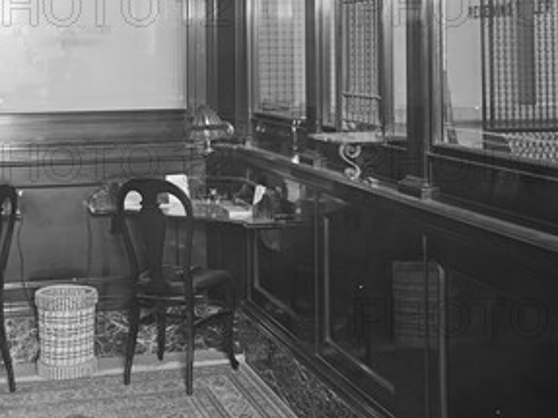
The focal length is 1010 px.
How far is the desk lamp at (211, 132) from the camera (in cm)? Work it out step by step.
Edges: (207, 104), (207, 154)
Physical size ≈ 29.4 cm
Size in pixels = 154 - 104 = 50 px
Distance from the camera = focal length · physical size / size in pixels = 1010 · 29.4 / 50 = 593.9 cm
